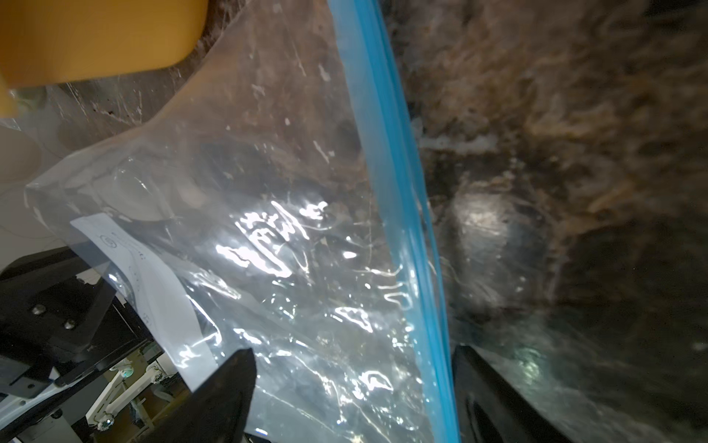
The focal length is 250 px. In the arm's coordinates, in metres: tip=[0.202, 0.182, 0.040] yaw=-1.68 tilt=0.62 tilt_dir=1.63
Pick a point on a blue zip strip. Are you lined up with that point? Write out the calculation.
Blue zip strip: pixel (390, 192)
Where the gripper would land if it went straight down: (393, 303)
Error right in the image: about -0.006 m
Error up in the image: about 0.052 m
Image right, in the arm's axes = (cos(yaw), sin(yaw)) = (cos(-1.68), sin(-1.68)) = (-0.109, -0.994)
Image up, in the arm's axes = (-sin(yaw), cos(yaw)) = (0.994, -0.109)
Move = error right * image right + error up * image up = -0.006 * (-0.109, -0.994) + 0.052 * (0.994, -0.109) = (0.052, 0.000) m
Target = tip + move = (0.202, 0.182) + (0.052, 0.000) = (0.254, 0.182) m
Length of the move = sqrt(0.052^2 + 0.000^2) = 0.052 m
Lined up (within 0.02 m)? 0.052 >= 0.02, so no
